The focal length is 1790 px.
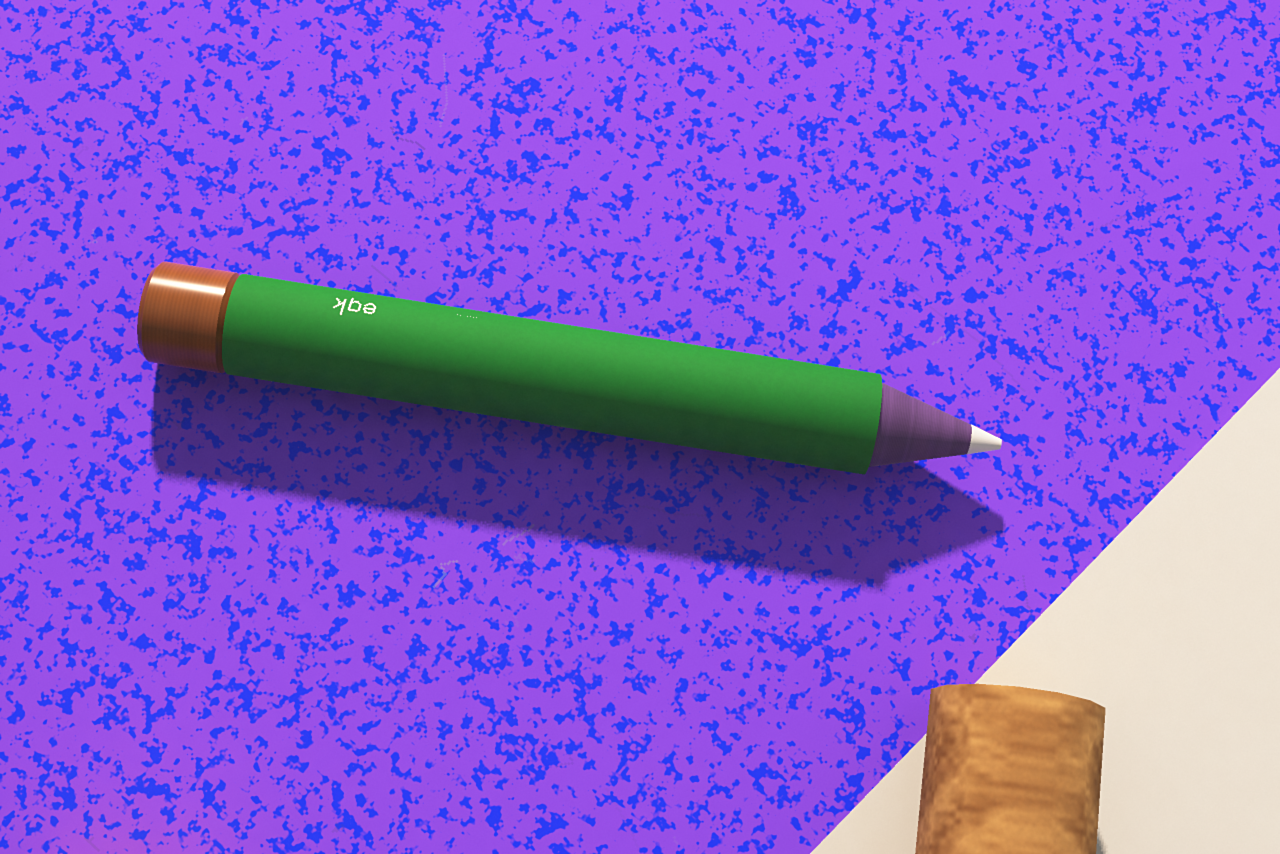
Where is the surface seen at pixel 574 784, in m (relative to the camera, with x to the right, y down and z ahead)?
(-0.010, 0.053, 0.264)

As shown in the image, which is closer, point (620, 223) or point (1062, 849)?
point (1062, 849)

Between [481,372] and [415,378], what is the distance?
1.0 cm

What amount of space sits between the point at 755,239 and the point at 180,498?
0.099 m

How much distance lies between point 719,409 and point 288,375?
0.065 m

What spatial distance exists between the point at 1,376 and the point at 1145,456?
0.179 metres

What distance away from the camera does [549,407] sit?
10.53 inches

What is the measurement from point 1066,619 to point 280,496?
0.122 meters

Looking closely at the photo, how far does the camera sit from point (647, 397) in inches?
10.46

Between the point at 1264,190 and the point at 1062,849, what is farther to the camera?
the point at 1264,190

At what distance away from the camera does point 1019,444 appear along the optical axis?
28.2cm

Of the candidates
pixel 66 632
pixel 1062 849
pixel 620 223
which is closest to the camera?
pixel 1062 849

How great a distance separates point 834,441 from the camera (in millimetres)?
266

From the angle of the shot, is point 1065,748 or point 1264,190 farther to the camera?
point 1264,190

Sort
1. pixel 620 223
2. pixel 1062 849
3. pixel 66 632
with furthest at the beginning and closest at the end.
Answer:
pixel 620 223 → pixel 66 632 → pixel 1062 849

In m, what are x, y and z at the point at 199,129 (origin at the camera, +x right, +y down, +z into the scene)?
(-0.072, -0.048, 0.291)

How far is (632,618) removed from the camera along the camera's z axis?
271mm

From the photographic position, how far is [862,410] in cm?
26.6

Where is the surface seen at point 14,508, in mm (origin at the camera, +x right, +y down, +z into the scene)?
(-95, 12, 272)

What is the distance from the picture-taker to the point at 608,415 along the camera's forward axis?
0.267 m

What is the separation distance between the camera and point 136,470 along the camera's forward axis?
10.80 inches

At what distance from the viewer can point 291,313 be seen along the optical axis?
26.6cm

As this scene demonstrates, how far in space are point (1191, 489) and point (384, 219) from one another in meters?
0.135
